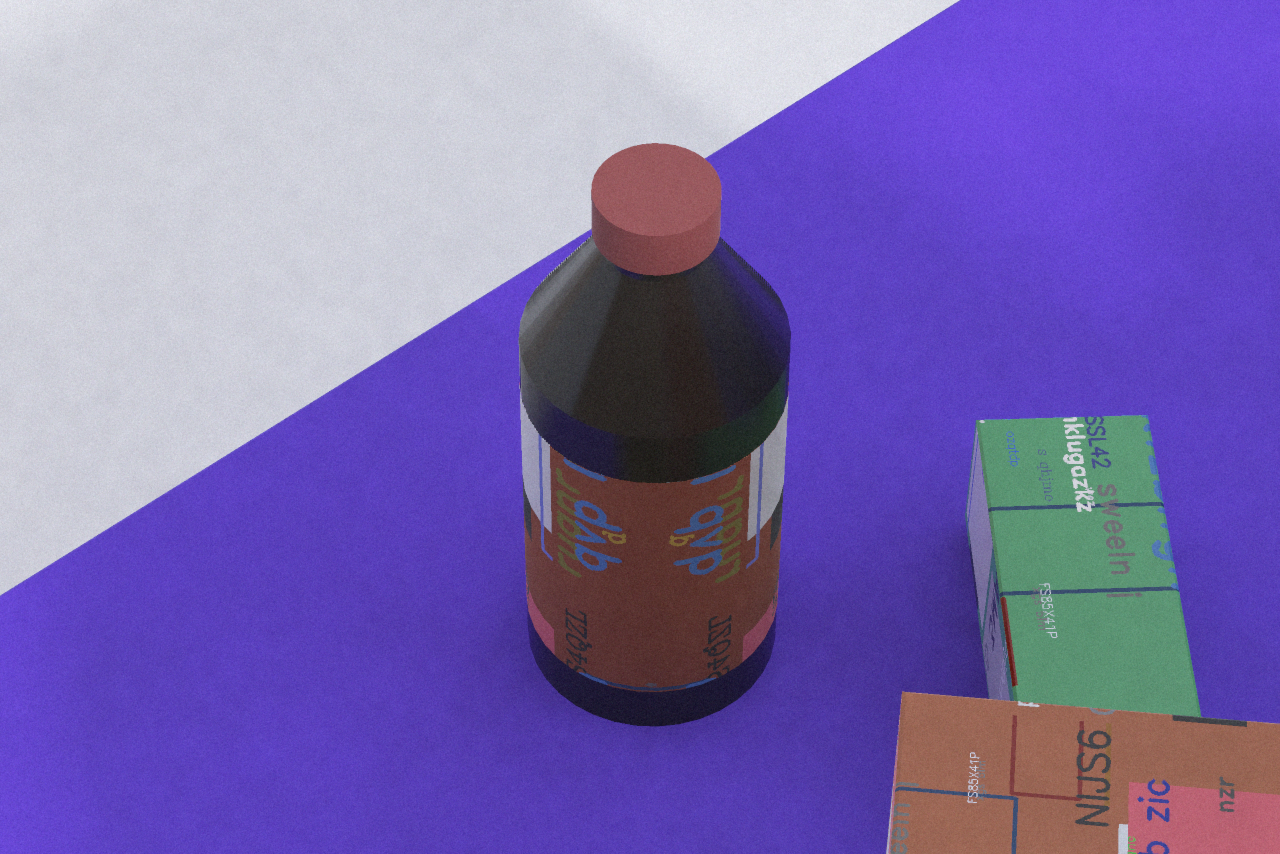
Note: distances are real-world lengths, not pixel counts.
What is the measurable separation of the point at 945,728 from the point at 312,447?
33.7cm

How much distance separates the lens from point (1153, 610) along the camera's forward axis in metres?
0.902

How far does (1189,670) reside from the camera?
890mm

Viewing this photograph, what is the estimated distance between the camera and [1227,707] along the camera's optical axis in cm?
93.6

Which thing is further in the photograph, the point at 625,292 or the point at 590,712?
the point at 590,712

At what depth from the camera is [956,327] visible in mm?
1023

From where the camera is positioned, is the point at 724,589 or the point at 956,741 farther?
the point at 724,589

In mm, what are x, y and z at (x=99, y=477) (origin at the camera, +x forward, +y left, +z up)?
(1914, 287, -27)

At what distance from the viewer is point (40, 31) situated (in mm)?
2140

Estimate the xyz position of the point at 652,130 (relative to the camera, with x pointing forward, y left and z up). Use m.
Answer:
(2.088, -0.007, 0.172)

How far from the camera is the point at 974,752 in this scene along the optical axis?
0.691 metres

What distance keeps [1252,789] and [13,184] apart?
1466 mm

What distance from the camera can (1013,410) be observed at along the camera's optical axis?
1.002m

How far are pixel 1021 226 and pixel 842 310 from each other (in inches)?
2.48

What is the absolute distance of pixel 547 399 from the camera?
85.3 cm

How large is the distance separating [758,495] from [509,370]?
5.95 inches

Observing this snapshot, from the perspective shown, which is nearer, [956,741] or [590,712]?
[956,741]
